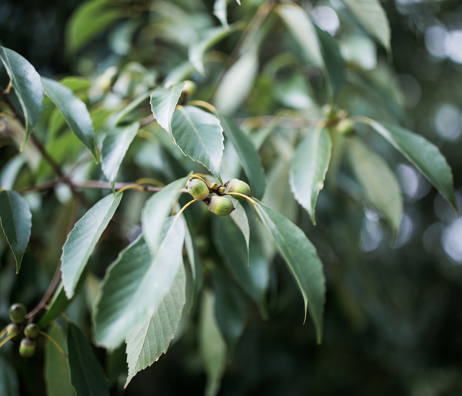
**Question:** how wide would u say the green acorn at (220, 205) is
**Answer:** 10 millimeters

**Question:** Can u tell how long the acorn cluster at (219, 192) is
**Answer:** 36 millimeters

**Question:** I'd like the real length of the green acorn at (220, 205), please.
**Answer:** 15 millimeters

